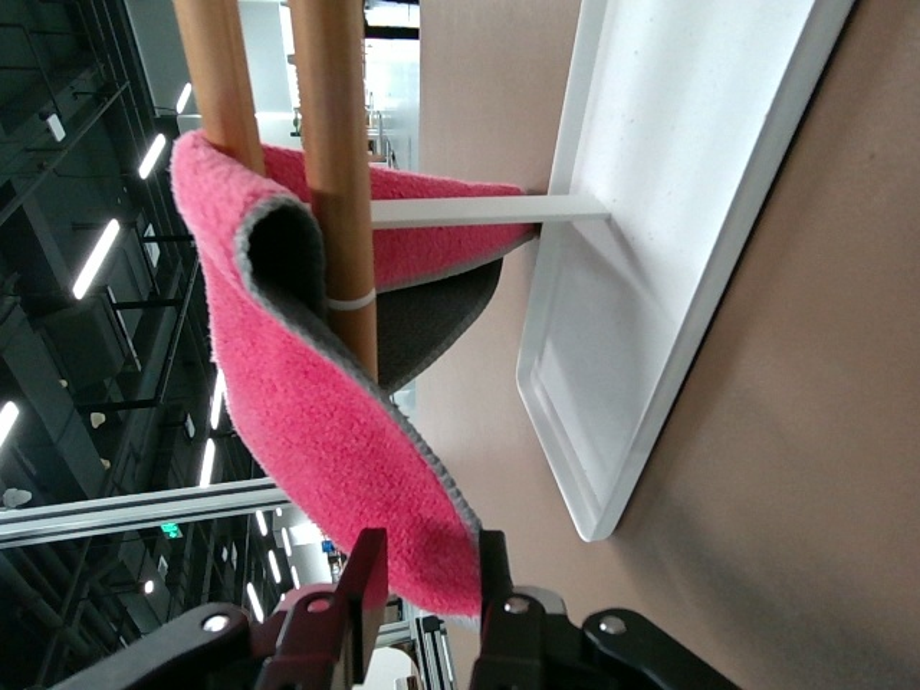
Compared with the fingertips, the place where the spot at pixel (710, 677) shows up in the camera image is lower.
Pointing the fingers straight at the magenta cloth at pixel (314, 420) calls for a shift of 3 cm to the left and 4 cm up.
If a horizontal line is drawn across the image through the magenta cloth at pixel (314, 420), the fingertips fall below it.
